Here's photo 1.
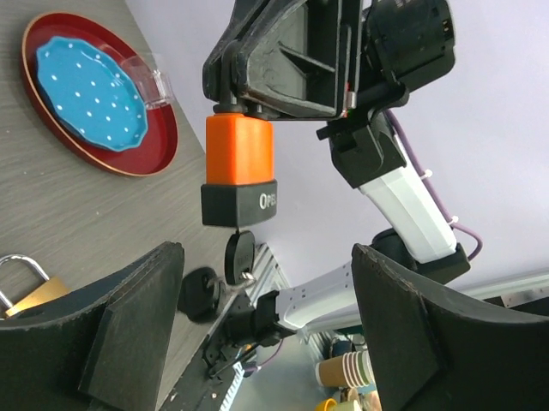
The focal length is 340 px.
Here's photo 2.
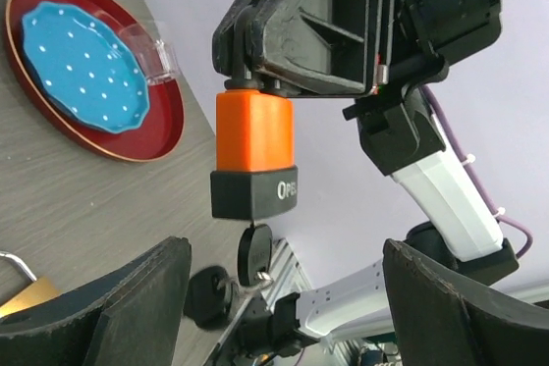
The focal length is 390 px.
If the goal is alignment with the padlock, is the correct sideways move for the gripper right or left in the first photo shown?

left

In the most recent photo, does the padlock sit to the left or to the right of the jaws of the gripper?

left

